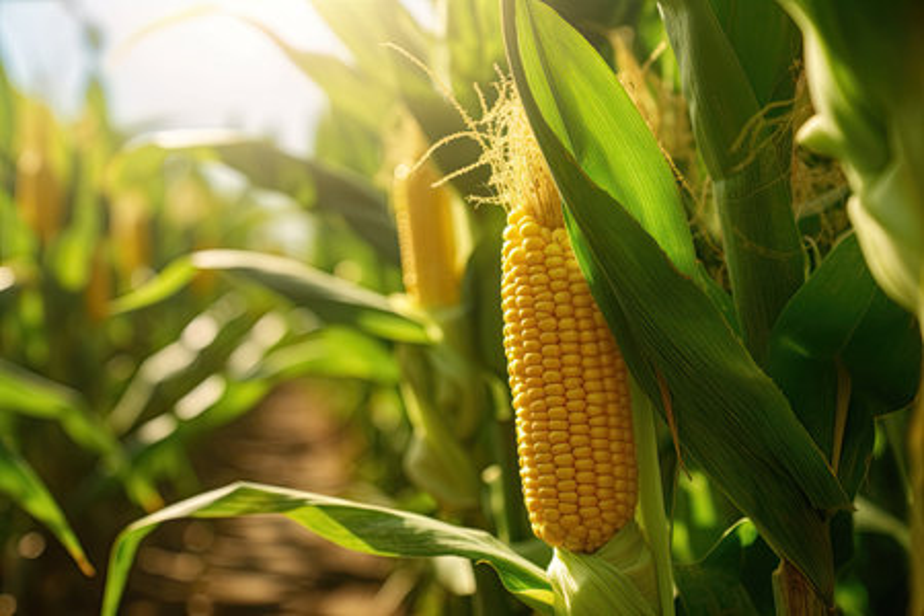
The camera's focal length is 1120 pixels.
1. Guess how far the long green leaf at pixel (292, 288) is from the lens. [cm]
104.2
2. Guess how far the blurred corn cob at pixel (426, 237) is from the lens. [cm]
97.8
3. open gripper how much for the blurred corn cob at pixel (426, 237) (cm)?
4.9
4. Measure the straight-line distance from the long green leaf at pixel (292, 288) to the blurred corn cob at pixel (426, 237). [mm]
148
